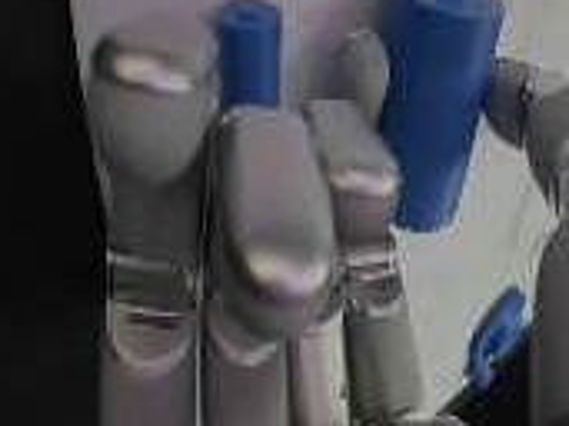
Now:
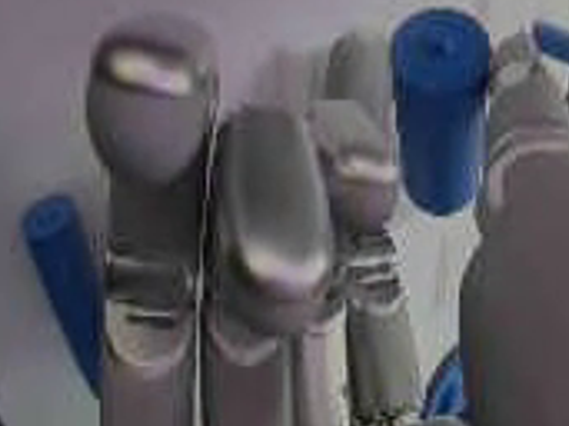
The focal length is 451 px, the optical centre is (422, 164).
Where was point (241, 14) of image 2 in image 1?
out of view
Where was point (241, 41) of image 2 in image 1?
out of view
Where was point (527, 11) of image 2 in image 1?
out of view
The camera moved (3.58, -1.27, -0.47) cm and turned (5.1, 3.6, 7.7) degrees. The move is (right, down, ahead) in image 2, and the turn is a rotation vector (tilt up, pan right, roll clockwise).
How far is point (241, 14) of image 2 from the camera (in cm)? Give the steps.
In image 1: out of view, so can't triangulate
Depth by eye ≈ 12.5 cm
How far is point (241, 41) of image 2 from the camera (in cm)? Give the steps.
In image 1: out of view, so can't triangulate
Depth by eye ≈ 12.8 cm
